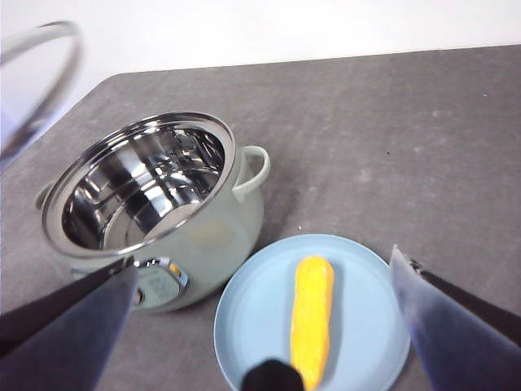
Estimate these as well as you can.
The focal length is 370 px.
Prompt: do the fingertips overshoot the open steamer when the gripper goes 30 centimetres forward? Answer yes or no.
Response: Yes

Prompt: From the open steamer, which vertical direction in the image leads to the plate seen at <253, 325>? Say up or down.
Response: Down

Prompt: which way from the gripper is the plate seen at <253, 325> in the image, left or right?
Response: Left

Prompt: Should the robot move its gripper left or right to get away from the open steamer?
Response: Right

